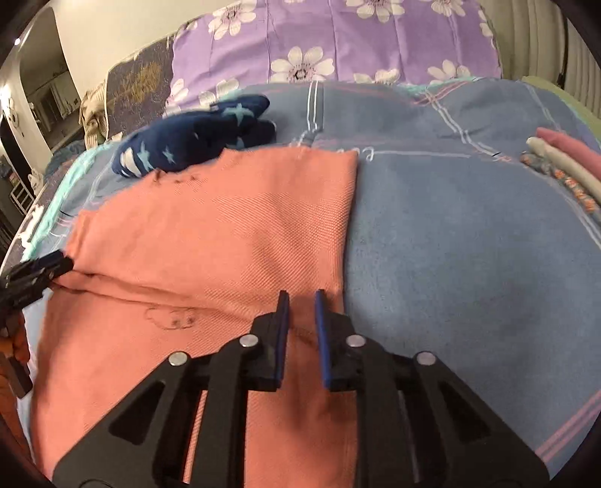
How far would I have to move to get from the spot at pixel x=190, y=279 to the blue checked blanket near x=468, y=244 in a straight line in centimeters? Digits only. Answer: 18.6
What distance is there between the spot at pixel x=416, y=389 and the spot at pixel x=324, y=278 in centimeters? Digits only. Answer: 8.1
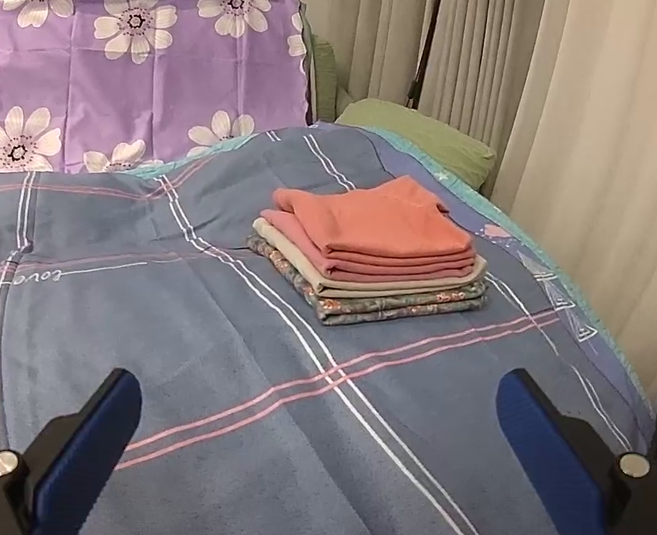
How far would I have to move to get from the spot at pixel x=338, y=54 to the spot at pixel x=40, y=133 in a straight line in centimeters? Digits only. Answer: 110.1
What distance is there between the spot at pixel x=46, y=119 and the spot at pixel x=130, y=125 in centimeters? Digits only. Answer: 23.7
